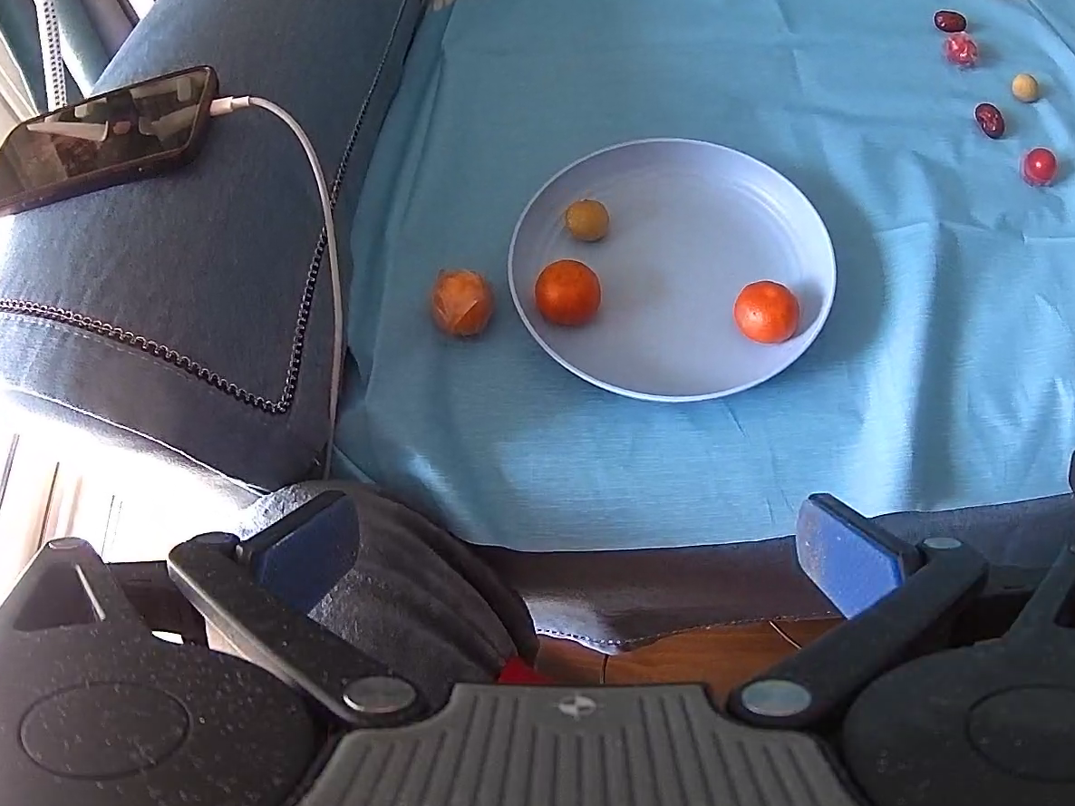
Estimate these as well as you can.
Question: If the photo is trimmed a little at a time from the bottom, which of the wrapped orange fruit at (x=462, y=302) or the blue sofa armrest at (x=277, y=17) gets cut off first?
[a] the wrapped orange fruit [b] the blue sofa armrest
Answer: [a]

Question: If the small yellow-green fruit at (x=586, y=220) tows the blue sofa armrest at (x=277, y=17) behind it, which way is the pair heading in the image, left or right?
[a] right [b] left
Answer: [a]

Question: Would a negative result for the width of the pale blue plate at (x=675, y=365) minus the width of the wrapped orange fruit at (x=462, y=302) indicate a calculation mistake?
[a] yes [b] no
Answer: [a]

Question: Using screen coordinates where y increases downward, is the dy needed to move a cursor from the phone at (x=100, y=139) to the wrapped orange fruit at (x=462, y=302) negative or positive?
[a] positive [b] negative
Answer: [a]

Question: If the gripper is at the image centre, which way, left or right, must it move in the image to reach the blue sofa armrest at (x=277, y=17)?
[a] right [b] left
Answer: [b]

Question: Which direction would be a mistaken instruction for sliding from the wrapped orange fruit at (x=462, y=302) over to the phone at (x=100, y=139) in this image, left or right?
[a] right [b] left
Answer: [a]

